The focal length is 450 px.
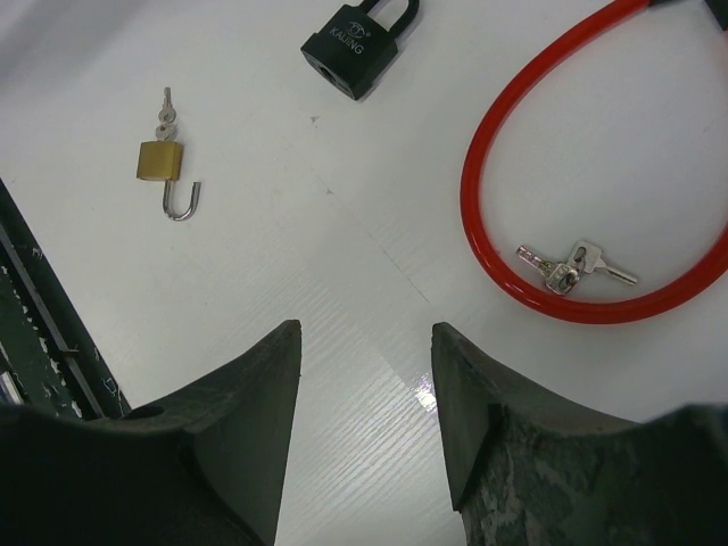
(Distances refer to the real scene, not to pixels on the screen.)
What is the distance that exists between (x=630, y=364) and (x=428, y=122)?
20.3cm

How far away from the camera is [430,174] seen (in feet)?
1.012

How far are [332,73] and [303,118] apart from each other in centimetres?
4.4

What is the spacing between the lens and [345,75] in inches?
12.21

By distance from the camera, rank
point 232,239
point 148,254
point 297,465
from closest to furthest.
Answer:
point 297,465 → point 232,239 → point 148,254

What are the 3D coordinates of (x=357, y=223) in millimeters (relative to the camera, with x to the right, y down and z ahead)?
(-7, -39, 320)

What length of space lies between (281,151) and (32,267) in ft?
0.905

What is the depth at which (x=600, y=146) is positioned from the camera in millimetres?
279

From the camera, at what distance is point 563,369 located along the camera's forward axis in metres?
0.269

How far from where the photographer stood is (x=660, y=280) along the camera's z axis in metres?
0.260

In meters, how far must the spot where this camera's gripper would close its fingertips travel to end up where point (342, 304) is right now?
0.167

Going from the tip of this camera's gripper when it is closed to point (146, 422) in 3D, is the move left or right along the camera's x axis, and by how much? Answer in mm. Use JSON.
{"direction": "left", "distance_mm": 33}

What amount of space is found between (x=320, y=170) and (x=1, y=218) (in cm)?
34.3

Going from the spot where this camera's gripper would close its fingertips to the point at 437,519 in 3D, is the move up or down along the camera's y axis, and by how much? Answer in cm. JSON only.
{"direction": "down", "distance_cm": 13.4}

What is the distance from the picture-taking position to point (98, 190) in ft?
1.303

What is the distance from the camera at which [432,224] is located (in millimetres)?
304

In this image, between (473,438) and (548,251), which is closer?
(473,438)

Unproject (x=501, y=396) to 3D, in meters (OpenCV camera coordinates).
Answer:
(0.025, 0.022, 0.084)

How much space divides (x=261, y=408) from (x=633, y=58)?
31.4 cm

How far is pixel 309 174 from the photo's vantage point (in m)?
0.336

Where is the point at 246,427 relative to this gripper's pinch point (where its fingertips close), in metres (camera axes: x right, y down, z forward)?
(-0.023, 0.010, -0.064)

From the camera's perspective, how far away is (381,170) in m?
0.320

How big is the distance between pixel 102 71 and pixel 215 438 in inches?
18.40

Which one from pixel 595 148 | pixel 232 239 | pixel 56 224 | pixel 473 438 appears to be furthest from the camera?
pixel 56 224

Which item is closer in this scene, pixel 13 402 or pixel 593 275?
pixel 593 275

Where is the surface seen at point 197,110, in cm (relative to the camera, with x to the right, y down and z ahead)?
(-14.5, -14.2, 37.5)
